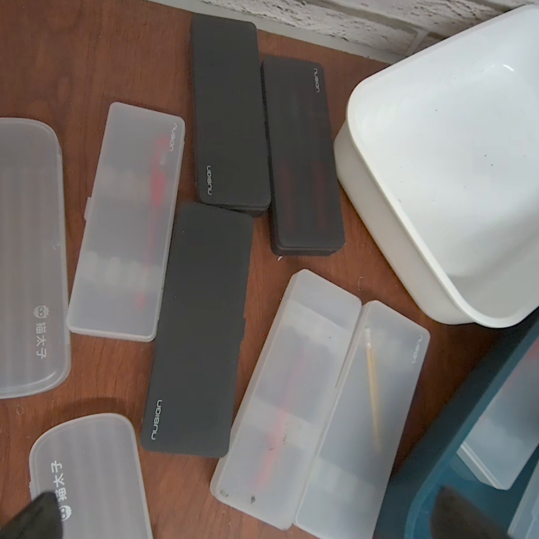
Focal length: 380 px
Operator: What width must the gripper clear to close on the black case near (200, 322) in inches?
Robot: 2.8
